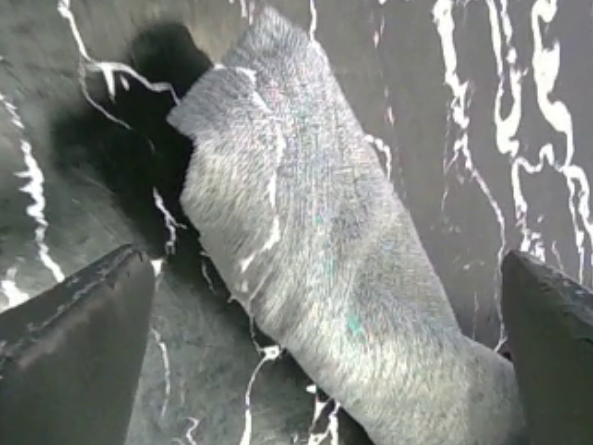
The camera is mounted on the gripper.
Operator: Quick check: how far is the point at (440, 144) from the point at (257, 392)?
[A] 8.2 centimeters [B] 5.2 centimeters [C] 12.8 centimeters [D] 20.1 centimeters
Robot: C
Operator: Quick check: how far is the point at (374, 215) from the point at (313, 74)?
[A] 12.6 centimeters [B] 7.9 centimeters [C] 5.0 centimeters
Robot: C
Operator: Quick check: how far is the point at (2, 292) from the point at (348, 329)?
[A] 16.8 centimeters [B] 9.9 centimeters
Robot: B
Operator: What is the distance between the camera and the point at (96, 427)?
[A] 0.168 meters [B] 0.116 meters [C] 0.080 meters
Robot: B
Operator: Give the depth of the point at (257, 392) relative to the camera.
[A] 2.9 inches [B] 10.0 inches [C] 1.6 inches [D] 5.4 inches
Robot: B
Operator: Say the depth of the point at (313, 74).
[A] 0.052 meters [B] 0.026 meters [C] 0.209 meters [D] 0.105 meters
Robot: C
